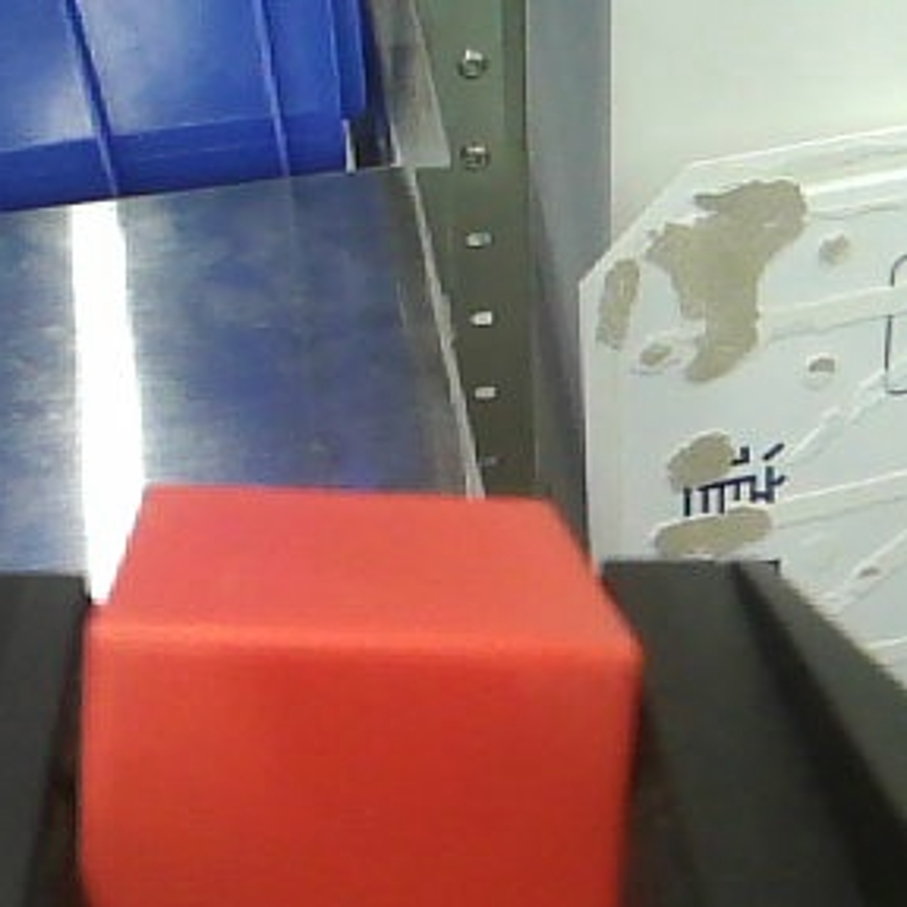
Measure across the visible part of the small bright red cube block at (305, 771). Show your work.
True size: about 3.5 cm
Opposite edges: (80, 771), (634, 771)
Apparent size = 634 - 80 = 554 px
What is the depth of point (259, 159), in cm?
57.6
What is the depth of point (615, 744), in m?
0.098
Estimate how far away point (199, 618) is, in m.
0.088
